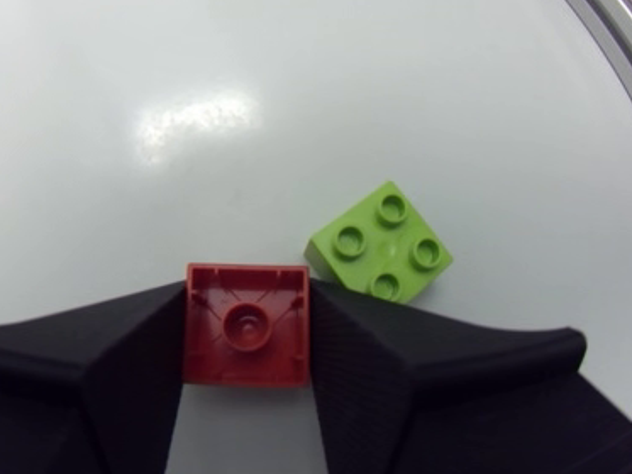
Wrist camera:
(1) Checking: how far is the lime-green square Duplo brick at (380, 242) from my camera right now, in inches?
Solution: around 4.3 in
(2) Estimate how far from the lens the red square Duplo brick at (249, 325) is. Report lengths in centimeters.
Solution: around 9.4 cm
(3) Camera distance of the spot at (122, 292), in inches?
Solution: around 4.4 in
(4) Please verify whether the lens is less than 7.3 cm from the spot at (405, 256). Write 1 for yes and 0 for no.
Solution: 0
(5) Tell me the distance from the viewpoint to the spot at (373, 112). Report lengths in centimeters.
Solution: around 14.3 cm
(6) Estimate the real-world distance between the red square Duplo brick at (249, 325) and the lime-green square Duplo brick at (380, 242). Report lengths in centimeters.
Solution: around 4.3 cm
